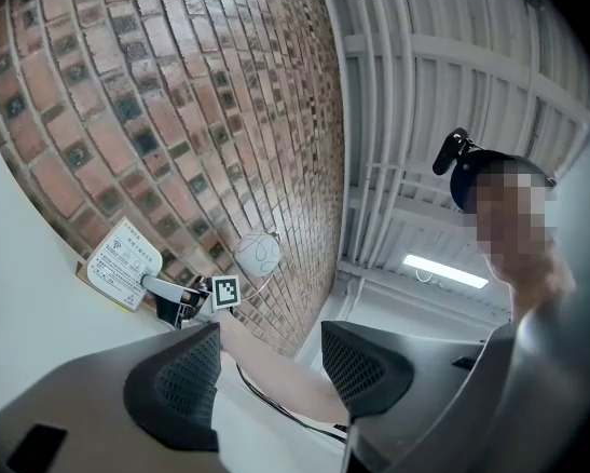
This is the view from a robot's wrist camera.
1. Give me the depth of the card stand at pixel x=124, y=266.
That's 18.7 cm.
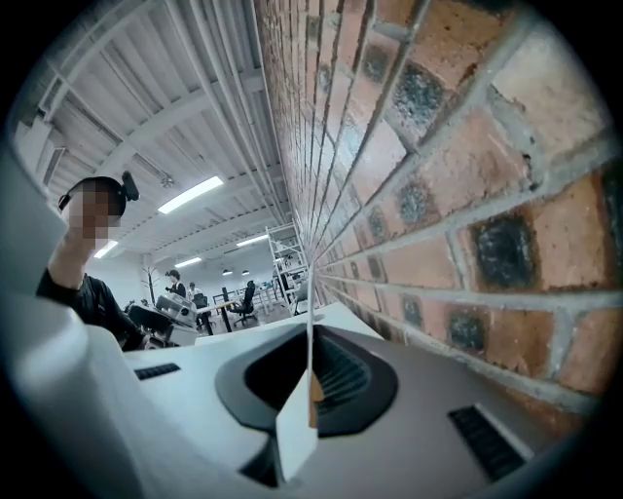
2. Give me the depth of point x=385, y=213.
That's 16.4 cm.
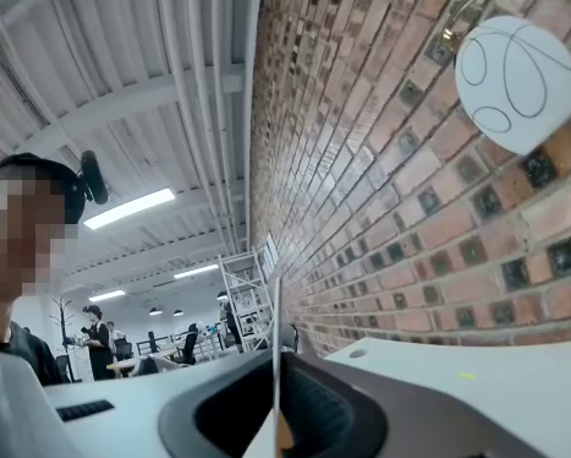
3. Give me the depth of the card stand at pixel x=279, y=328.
That's 9.5 cm.
